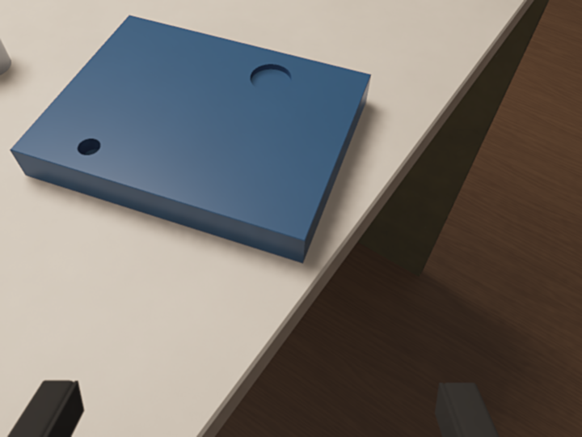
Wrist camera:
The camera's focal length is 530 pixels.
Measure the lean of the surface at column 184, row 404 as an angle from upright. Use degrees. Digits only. 90
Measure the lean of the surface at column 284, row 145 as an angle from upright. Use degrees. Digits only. 90
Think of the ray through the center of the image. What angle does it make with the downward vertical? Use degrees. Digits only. 35
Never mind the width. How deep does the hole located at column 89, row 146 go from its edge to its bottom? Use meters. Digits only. 0.01
